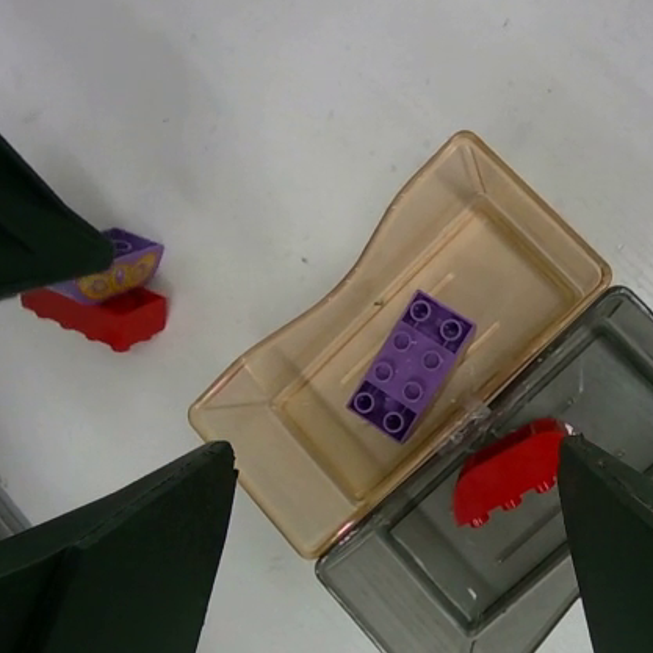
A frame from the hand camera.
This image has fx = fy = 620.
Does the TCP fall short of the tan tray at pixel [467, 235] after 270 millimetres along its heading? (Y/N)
N
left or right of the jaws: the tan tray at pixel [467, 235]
right
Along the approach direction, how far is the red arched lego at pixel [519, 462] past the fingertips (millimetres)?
52
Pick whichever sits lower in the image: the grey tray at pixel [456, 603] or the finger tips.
the grey tray at pixel [456, 603]
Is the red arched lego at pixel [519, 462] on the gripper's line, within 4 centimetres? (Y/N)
N
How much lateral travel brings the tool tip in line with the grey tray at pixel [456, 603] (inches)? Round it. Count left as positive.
-1
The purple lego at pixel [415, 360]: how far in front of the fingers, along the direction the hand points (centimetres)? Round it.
10
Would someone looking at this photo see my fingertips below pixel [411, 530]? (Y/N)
N
